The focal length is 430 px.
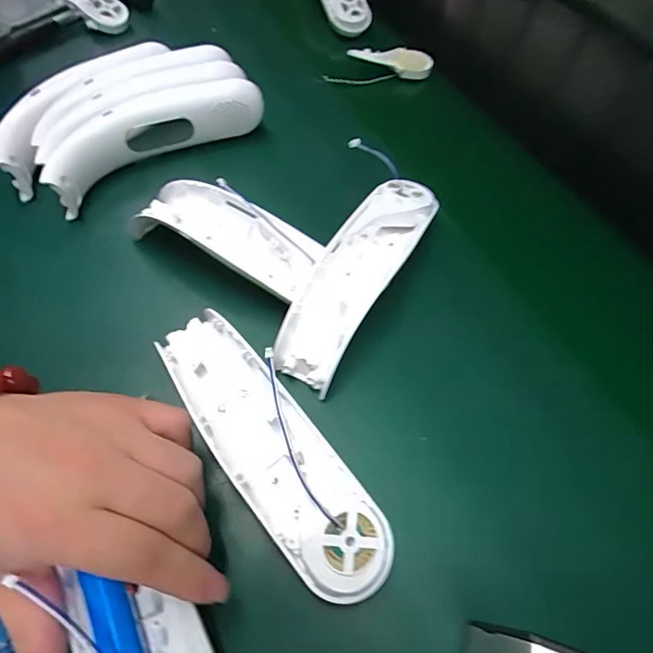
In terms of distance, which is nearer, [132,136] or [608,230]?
[132,136]

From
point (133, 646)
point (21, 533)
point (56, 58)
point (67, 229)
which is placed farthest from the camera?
point (56, 58)

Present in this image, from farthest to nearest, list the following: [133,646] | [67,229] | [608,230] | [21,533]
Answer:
[608,230]
[67,229]
[133,646]
[21,533]

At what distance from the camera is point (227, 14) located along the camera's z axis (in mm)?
640

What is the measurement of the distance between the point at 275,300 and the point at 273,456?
110 mm

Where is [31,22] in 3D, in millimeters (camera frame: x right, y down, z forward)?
(-339, -350, 500)

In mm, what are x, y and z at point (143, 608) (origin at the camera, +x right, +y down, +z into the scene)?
(-88, 136, 209)

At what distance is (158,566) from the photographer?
0.185 meters

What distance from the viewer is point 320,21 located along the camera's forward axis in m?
0.550

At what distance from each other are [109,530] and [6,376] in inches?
4.13

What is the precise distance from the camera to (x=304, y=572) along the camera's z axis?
8.61 inches

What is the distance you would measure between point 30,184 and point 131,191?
0.260 ft

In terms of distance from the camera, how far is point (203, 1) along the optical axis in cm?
61.9

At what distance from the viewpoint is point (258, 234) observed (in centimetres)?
32.4

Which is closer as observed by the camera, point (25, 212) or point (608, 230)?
point (25, 212)

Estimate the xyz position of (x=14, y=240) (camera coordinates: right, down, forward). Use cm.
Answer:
(-25.9, -7.1, 36.1)

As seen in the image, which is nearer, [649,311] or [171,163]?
[171,163]

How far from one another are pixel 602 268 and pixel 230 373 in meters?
0.628

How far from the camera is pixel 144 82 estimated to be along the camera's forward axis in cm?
38.3

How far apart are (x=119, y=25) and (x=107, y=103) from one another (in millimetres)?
212

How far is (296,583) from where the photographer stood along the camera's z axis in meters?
0.243

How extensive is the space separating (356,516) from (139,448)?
114 millimetres

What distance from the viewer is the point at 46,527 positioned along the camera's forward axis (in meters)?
0.170
